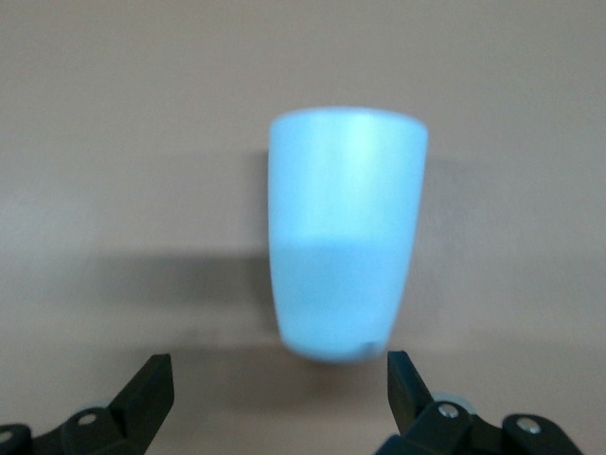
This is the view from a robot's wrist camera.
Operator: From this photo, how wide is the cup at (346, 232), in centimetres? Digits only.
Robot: 6.5
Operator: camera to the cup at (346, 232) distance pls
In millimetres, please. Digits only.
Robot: 143
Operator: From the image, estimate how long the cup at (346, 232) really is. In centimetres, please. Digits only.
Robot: 10.5
